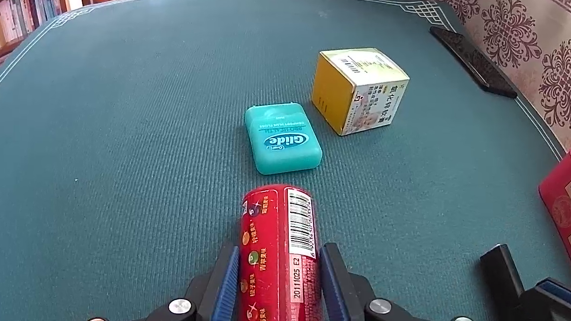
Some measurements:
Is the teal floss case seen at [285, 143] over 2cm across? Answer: Yes.
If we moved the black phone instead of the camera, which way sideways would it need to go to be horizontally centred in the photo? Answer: Left.
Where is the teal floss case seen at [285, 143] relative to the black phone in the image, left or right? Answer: Left.
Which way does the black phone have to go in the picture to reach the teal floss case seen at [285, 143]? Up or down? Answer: Down.
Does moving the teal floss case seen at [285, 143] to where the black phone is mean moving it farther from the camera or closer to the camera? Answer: Farther.
